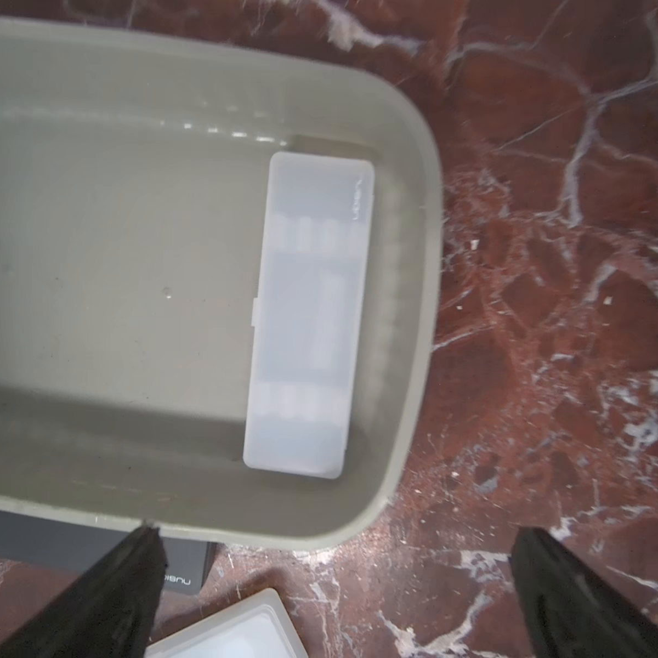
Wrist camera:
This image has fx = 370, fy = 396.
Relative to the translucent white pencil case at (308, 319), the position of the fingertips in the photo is lower.
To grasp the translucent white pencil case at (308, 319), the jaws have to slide left.
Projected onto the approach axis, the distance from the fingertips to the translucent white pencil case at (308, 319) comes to 159 millimeters.
